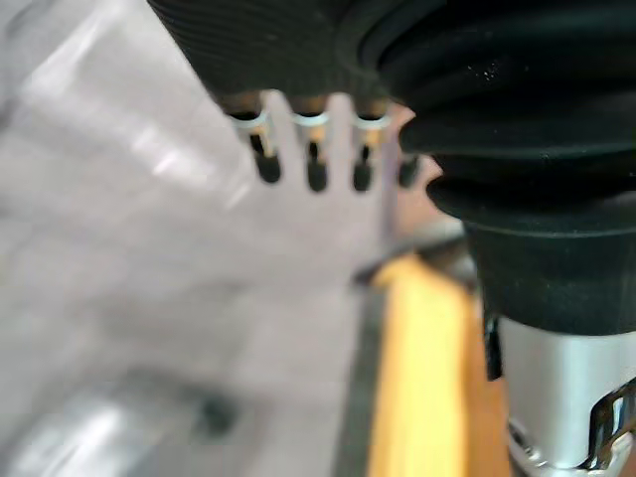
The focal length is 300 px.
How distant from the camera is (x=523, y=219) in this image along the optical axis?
60 mm

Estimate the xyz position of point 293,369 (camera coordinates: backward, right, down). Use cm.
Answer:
(-59.4, -6.5, 24.0)

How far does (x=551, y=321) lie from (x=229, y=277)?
57.5 centimetres

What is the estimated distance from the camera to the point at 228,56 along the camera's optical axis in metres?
0.086

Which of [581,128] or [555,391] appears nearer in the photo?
[581,128]

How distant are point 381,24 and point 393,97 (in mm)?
15

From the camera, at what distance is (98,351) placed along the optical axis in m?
0.454

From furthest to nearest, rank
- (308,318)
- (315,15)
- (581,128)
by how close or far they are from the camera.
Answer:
(308,318), (315,15), (581,128)

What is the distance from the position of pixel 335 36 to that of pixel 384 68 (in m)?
0.014

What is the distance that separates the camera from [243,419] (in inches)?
20.95

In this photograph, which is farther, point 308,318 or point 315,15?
point 308,318

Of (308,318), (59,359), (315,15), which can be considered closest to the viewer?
(315,15)

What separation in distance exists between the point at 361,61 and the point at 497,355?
8.7 centimetres

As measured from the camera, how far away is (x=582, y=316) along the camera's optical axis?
0.069 metres

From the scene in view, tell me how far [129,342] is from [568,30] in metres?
0.587

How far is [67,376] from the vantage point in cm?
42.2

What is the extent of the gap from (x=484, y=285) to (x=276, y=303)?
0.564m

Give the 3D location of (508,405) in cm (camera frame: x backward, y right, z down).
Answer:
(-9.0, 5.4, 4.7)

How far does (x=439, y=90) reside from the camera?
62 millimetres

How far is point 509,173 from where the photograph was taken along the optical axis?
0.063 meters

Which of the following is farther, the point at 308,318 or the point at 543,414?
the point at 308,318

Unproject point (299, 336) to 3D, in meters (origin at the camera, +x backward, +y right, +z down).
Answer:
(-0.615, -0.055, 0.182)

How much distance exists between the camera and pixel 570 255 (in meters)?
0.065
